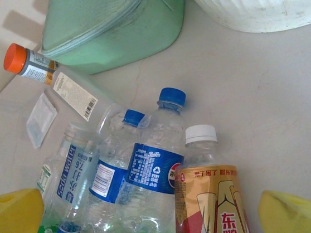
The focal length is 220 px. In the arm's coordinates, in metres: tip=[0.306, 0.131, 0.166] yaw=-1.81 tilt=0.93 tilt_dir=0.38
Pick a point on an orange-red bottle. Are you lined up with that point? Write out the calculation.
Orange-red bottle: pixel (212, 206)
Where the gripper would land if it went straight down: (233, 190)
Offset right in the image ≈ -0.012 m
Offset up in the image ≈ -0.012 m
Image right, in the arm's axes = (cos(yaw), sin(yaw)) = (cos(-1.81), sin(-1.81)) = (-0.237, -0.972)
Image up, in the arm's axes = (-sin(yaw), cos(yaw)) = (0.972, -0.237)
Move = offset right · image right + offset up · image up = -0.012 · (-0.237, -0.972) + (-0.012) · (0.972, -0.237) = (-0.009, 0.015) m
New position = tip + move = (0.306, 0.131) + (-0.009, 0.015) = (0.297, 0.146) m
Length of the move = √((-0.009)² + 0.015²) = 0.017 m
Lined up (within 0.02 m)? 0.017 < 0.02, so yes
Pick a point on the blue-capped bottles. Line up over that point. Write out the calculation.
Blue-capped bottles: pixel (162, 139)
Where the gripper would land if it went straight down: (233, 190)
Offset right in the image ≈ -0.063 m
Offset up in the image ≈ 0.047 m
Image right, in the arm's axes = (cos(yaw), sin(yaw)) = (cos(-1.81), sin(-1.81)) = (-0.237, -0.972)
Image up, in the arm's axes = (-sin(yaw), cos(yaw)) = (0.972, -0.237)
Move = offset right · image right + offset up · image up = -0.063 · (-0.237, -0.972) + 0.047 · (0.972, -0.237) = (0.061, 0.050) m
New position = tip + move = (0.306, 0.131) + (0.061, 0.050) = (0.367, 0.181) m
Length of the move = √(0.061² + 0.050²) = 0.079 m
Lined up before the move (within 0.02 m)? 0.079 ≥ 0.02, so no
